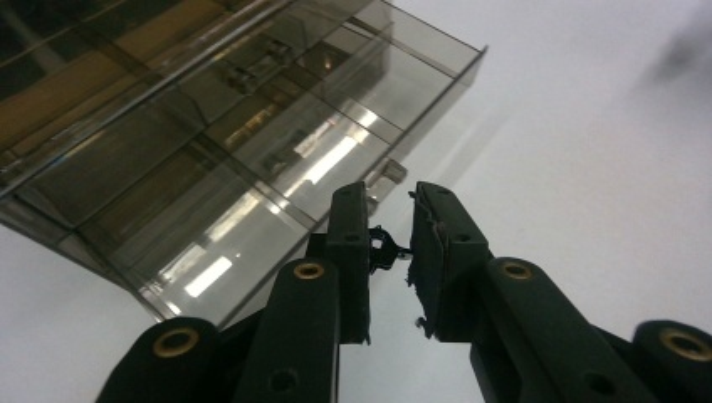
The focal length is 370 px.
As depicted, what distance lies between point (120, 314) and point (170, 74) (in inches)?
5.47

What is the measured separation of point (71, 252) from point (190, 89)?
3.36 inches

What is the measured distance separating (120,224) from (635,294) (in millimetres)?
270

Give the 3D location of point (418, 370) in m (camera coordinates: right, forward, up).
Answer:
(0.032, 0.184, -0.085)

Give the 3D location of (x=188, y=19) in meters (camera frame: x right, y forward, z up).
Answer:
(-0.102, 0.220, 0.111)

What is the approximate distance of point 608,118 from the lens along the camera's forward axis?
266 mm

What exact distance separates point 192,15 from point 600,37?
12.75 inches

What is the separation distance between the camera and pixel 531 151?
0.25 metres

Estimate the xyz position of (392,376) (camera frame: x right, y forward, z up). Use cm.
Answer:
(1.8, 18.3, -8.8)

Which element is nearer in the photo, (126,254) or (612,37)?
(126,254)

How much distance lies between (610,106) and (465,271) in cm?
27.2

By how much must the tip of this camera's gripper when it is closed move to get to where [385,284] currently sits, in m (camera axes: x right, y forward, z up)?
(0.007, 0.094, -0.040)

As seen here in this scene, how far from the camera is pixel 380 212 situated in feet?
0.76

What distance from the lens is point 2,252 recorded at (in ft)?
0.73

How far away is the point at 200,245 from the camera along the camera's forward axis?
8.70 inches

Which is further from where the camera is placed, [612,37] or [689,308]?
[612,37]

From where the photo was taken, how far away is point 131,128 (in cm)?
14.6

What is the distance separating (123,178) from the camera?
156mm

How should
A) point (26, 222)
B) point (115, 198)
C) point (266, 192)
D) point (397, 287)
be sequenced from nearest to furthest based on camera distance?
point (26, 222), point (115, 198), point (397, 287), point (266, 192)

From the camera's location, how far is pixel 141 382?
0.167ft

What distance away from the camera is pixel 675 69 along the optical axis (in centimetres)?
28.9

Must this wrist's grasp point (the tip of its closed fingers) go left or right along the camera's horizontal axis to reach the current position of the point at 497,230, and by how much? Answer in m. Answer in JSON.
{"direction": "right", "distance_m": 0.077}

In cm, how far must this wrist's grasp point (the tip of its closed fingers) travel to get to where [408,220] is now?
11.7

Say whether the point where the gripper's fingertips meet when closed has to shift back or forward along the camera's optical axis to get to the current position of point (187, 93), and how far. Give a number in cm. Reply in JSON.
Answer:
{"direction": "forward", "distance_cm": 4.4}

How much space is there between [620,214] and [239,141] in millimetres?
235

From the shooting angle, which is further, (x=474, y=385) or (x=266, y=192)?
(x=266, y=192)

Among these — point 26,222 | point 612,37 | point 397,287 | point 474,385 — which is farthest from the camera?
point 612,37
